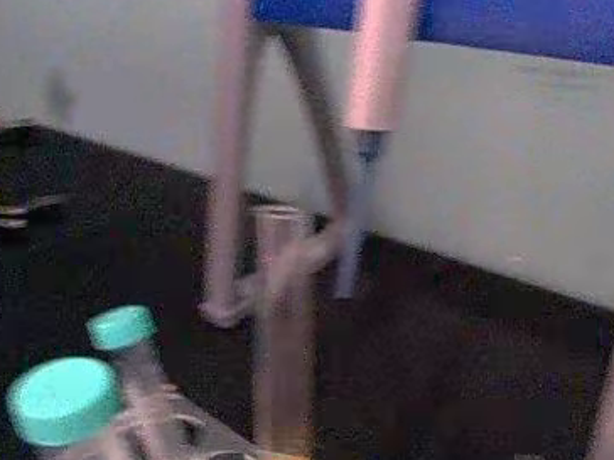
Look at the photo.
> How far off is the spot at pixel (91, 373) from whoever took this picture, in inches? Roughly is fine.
The depth is 10 in.
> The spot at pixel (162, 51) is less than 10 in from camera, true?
No
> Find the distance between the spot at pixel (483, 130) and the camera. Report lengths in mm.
It's about 477 mm away.
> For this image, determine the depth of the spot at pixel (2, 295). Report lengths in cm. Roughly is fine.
I'd say 53 cm.
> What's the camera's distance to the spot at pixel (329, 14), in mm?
The depth is 374 mm.
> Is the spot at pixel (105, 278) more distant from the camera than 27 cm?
Yes
